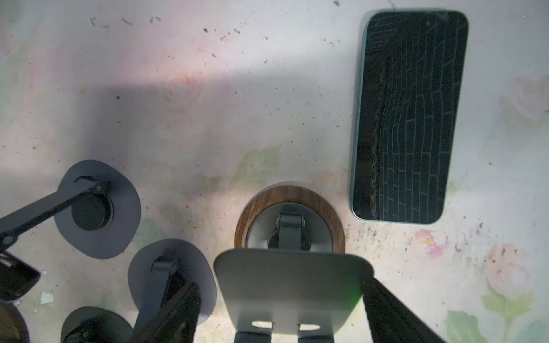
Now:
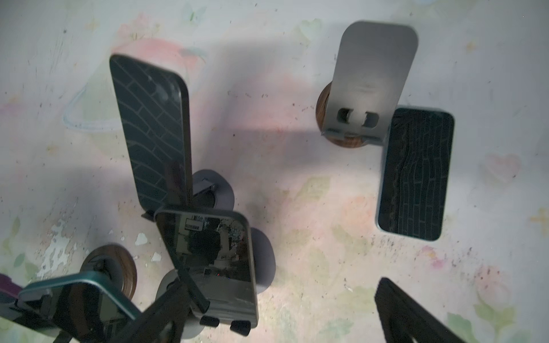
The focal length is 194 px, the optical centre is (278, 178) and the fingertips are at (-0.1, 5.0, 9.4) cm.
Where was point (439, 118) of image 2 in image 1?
[441, 27]
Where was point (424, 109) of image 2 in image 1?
[417, 11]
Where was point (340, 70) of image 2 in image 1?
out of view
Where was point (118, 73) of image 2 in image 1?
out of view
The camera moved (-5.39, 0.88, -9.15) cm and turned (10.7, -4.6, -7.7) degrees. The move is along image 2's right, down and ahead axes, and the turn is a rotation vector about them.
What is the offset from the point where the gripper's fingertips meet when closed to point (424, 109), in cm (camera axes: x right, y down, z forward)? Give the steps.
Same point in image 1: (417, 11)
Lens distortion: small
With the camera's turn undone = (417, 11) rotated by (-10.7, 4.6, 7.7) degrees = (441, 77)
Shift in y = 77 - 109 = -32 px
Pixels from centre = 77 - 178 = -101 px
Depth = (focal length * move down - pixels from centre * move ahead) / shift = (194 * 0.88 - (-101) * (-9.15)) / (-32) = (170.72 - 924.15) / (-32) = -753.43 / (-32) = 23.5 cm
Right of the camera ≈ 17.6 cm
Down from the camera ≈ -7.9 cm
From the fingertips = (right, down, depth) - fingertips = (17.6, -7.9, 23.5) - (-0.1, 5.0, 9.4) = (17.7, -12.9, 14.1) cm
Would closing now pinch that exact spot? no
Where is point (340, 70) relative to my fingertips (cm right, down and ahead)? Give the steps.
Same point in image 1: out of view, so can't triangulate
Depth by eye ≈ 19.3 cm
Right of the camera ≈ 6.1 cm
Down from the camera ≈ -10.1 cm
From the fingertips = (right, down, depth) - fingertips = (6.1, -10.1, 19.3) - (-0.1, 5.0, 9.4) = (6.2, -15.1, 9.9) cm
Would closing now pinch that exact spot? no
